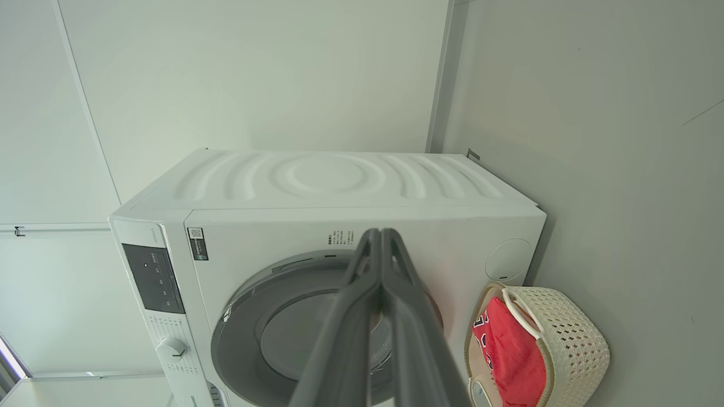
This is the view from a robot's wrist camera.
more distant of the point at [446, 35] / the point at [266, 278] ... the point at [446, 35]
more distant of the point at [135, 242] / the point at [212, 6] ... the point at [212, 6]
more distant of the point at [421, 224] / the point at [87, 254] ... the point at [87, 254]
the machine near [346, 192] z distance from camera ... 0.64 m
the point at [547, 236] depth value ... 0.60 m
